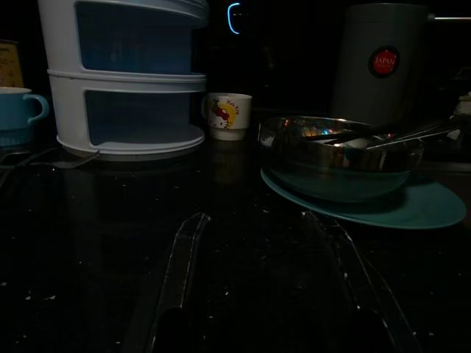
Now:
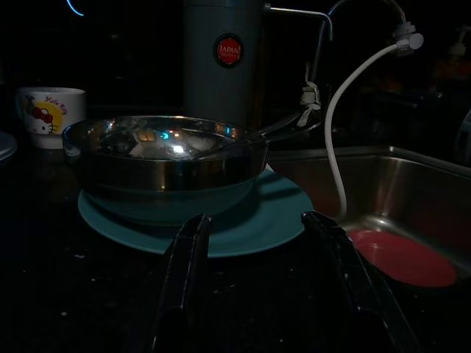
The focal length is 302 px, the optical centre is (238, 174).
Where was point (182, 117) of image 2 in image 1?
[342, 120]
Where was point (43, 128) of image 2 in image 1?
[221, 123]
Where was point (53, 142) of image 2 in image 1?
[227, 135]
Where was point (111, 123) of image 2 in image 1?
[285, 119]
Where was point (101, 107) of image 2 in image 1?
[259, 110]
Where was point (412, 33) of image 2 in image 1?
out of view
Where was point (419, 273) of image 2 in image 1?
out of view
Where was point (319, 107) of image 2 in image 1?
out of view
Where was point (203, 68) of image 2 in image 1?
[356, 77]
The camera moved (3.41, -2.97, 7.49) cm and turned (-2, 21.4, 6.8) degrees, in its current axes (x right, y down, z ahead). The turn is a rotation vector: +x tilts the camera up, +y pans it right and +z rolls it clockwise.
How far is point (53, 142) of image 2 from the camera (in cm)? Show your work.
Same point in image 1: (227, 135)
Lens distortion: small
Without the rotation = (227, 135) rotated by (2, -21.4, -6.8) degrees = (101, 129)
Disparity in x = 101 − 53 = 48 px
Pixels from centre = 101 − 238 = -137 px
Depth = (focal length × move right − pixels from centre × move ahead) / disparity = (302 × 3.41 − (-137) × 7.49) / 48 = (1029.82 − (-1026.13)) / 48 = 2055.95 / 48 = 42.8 cm
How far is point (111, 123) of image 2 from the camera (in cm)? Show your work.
Same point in image 1: (285, 119)
Lens distortion: small
Without the rotation = (285, 119) rotated by (2, -21.4, -6.8) degrees = (163, 108)
Disparity in x = 163 − 111 = 52 px
Pixels from centre = 163 − 238 = -75 px
Depth = (focal length × move right − pixels from centre × move ahead) / disparity = (302 × 3.41 − (-75) × 7.49) / 52 = (1029.82 − (-561.75)) / 52 = 1591.57 / 52 = 30.6 cm
